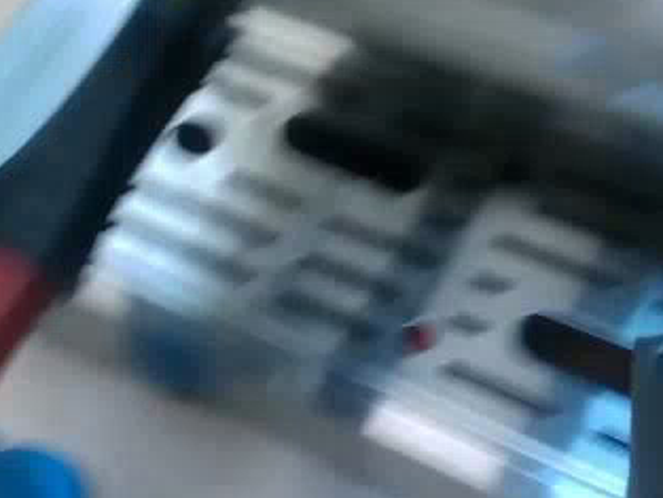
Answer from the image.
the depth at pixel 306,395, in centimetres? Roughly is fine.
41 centimetres
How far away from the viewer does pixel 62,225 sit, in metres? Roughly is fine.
0.29 metres
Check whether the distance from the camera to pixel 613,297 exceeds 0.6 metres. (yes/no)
No
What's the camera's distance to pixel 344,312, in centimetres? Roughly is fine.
42 centimetres
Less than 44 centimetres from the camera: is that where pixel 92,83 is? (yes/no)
Yes
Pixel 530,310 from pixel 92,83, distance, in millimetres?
173 millimetres
